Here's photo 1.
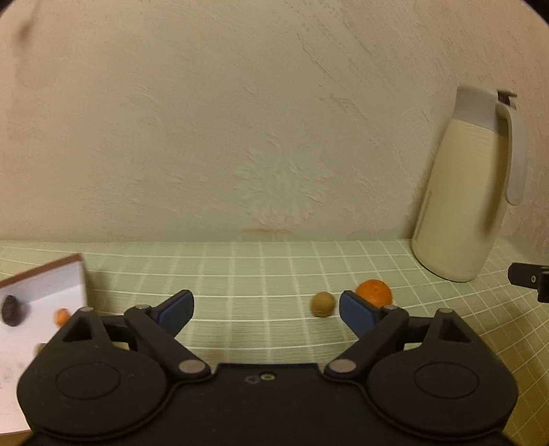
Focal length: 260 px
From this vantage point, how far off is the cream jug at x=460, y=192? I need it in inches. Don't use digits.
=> Ten inches
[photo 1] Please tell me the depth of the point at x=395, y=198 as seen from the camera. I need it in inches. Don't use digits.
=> Fifteen inches
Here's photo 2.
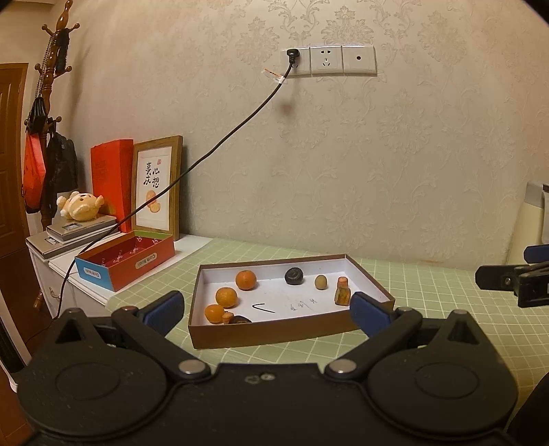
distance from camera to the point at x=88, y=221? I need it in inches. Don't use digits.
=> Thirty-three inches
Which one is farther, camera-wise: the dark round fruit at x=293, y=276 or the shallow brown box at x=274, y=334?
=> The dark round fruit
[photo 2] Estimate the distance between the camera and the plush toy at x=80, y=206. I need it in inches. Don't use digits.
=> Thirty-one inches
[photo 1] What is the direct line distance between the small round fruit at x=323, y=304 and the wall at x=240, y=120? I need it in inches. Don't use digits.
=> Ten inches
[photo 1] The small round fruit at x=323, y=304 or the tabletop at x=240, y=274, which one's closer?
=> The small round fruit
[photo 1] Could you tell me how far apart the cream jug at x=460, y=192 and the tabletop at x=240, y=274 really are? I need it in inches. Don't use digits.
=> Twelve inches
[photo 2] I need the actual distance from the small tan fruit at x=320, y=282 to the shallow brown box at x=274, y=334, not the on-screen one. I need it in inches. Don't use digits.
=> Seven inches
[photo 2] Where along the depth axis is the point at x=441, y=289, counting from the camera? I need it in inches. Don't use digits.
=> Eighteen inches
